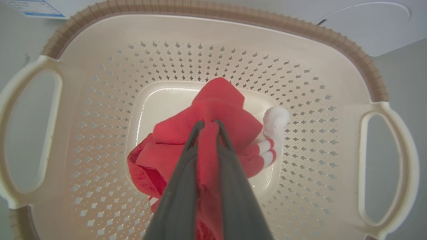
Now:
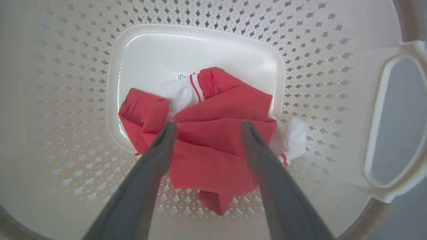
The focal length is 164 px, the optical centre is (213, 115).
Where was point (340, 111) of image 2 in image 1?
[332, 156]
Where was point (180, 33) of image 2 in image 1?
[192, 87]
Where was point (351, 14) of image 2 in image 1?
[330, 78]
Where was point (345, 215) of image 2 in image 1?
out of view
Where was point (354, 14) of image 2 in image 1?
[332, 78]
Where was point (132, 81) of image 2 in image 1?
[149, 126]
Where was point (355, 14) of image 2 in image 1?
[333, 78]
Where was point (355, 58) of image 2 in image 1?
[338, 110]
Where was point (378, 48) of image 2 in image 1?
[355, 104]
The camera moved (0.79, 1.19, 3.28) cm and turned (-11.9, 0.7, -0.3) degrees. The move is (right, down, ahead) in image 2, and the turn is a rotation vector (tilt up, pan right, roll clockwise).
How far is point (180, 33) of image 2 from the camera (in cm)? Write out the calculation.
In image 1: (192, 87)
Lens distortion: small
Without the rotation = (192, 87) rotated by (11.9, -0.7, 0.3) degrees = (189, 50)
Disparity in y = 50 − 33 = 17 px
Pixels from centre = 50 − 115 = -65 px
Depth = (focal length × move down − pixels from centre × move ahead) ÷ disparity = (164 × 1.19 − (-65) × 3.28) ÷ 17 = (195.16 − (-213.2)) ÷ 17 = 408.36 ÷ 17 = 24.0 cm
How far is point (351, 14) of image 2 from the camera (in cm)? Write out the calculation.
In image 1: (330, 78)
Lens distortion: too large to triangulate
Depth by eye ≈ 13.9 cm
